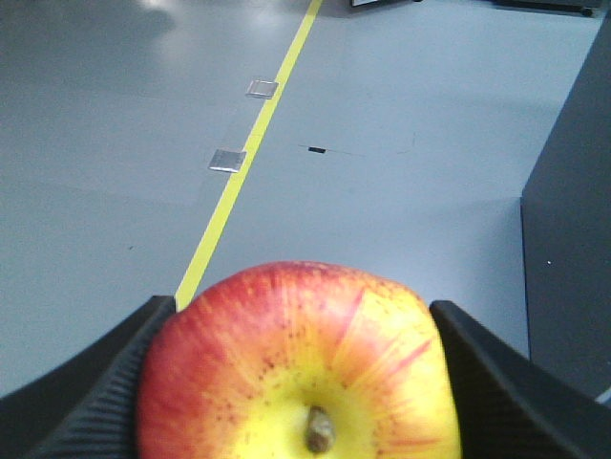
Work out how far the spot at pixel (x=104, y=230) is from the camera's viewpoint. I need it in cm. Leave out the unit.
157.2
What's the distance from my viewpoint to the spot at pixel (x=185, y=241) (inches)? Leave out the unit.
60.3
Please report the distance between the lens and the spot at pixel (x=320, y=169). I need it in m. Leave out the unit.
1.712
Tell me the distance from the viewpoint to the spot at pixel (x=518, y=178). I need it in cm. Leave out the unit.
164.3
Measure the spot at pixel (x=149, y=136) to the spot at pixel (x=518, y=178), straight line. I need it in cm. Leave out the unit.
138.8
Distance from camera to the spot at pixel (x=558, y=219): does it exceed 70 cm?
Yes
